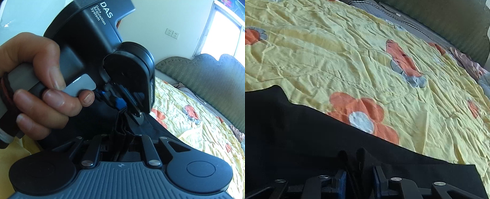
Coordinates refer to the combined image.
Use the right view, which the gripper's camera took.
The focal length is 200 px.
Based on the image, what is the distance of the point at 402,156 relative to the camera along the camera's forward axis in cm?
21.3

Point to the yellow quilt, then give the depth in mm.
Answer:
(314, 56), 291 mm

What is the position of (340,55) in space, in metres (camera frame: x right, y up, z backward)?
(-0.046, 0.074, -0.332)

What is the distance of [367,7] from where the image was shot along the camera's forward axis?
0.942 meters

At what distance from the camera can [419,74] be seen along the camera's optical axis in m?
0.456

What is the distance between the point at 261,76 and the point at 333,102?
0.301ft

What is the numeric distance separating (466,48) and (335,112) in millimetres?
2049

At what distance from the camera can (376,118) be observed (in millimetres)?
258

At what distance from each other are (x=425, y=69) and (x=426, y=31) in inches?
47.10

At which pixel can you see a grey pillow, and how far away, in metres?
[368,2], 1.017 metres

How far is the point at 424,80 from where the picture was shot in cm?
43.3

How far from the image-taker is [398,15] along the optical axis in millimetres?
1277

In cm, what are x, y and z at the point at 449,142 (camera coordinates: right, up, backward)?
(13.6, -6.9, -30.7)

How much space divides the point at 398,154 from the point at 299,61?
179 millimetres

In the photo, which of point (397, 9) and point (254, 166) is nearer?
point (254, 166)

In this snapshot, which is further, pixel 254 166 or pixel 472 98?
pixel 472 98

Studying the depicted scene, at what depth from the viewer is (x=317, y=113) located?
18.8cm

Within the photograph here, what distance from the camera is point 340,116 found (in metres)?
0.226

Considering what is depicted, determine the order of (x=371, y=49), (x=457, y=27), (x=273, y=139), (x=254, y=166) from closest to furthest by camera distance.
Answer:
(x=254, y=166) → (x=273, y=139) → (x=371, y=49) → (x=457, y=27)
